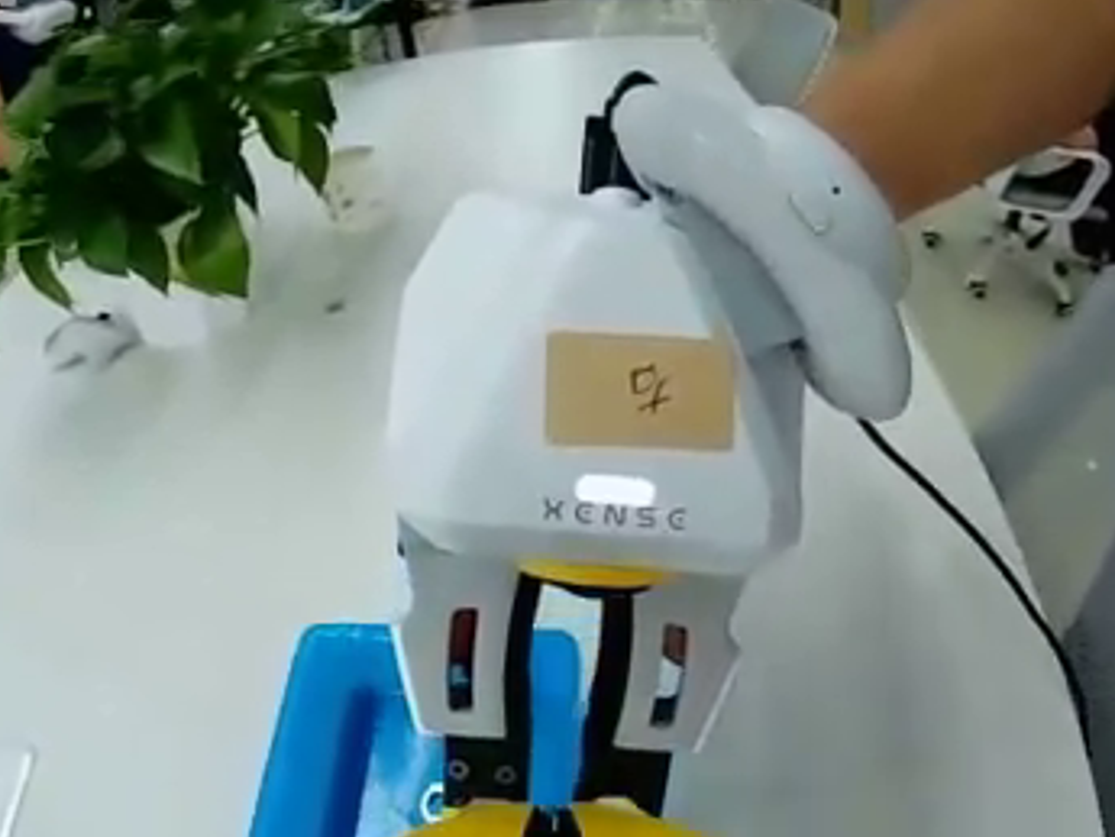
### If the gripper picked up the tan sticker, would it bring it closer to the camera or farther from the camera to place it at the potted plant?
farther

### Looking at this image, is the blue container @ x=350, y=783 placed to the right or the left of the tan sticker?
left

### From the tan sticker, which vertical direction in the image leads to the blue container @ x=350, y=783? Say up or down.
down

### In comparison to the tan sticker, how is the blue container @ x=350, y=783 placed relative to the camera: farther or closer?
farther

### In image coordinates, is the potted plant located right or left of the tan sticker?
left

